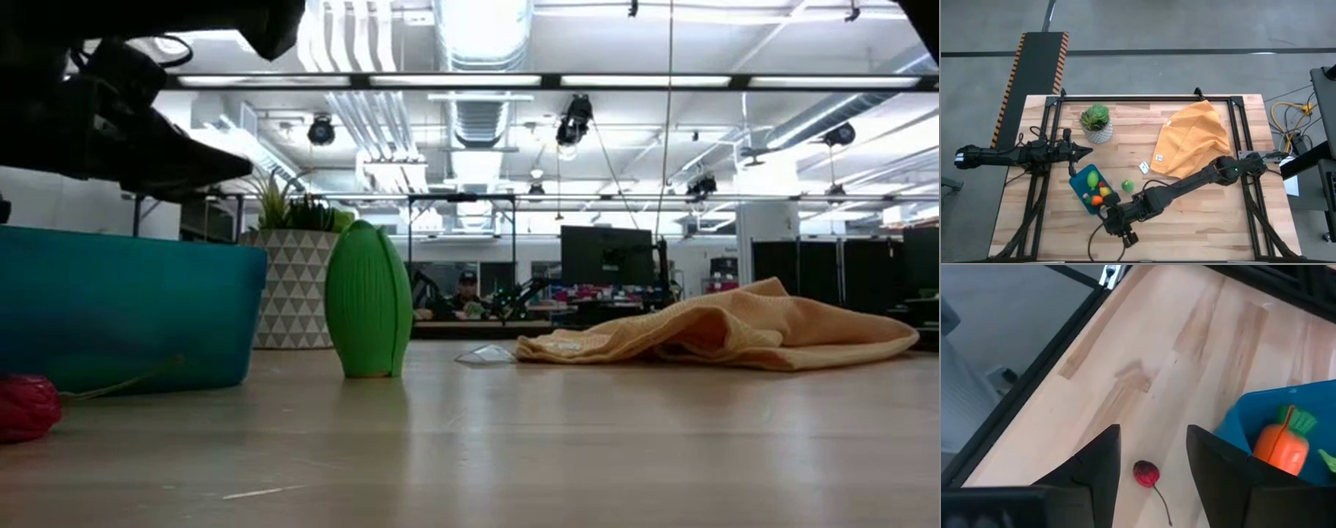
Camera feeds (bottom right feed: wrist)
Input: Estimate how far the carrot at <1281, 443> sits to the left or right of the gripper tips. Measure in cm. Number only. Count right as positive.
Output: 10.7
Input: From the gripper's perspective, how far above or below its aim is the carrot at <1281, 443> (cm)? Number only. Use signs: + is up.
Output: -5.0
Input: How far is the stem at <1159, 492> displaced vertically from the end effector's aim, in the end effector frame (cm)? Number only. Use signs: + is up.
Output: -9.8
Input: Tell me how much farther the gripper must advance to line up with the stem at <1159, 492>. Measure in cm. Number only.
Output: 6.8
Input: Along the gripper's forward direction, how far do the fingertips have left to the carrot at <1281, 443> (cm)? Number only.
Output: 7.1
